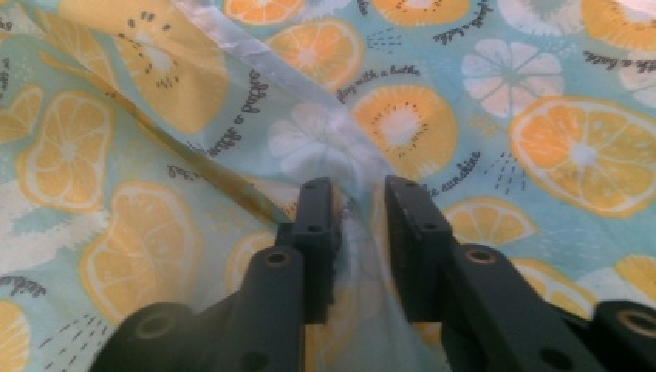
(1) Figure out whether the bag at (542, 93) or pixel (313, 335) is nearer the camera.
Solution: pixel (313, 335)
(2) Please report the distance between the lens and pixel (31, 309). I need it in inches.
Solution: 3.6 inches
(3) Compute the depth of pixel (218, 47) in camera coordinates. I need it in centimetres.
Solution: 13.4 centimetres
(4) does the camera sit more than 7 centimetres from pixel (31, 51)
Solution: yes
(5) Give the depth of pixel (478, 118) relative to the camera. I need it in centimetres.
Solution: 12.9 centimetres
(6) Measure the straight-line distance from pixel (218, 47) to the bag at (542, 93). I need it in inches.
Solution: 5.3 inches
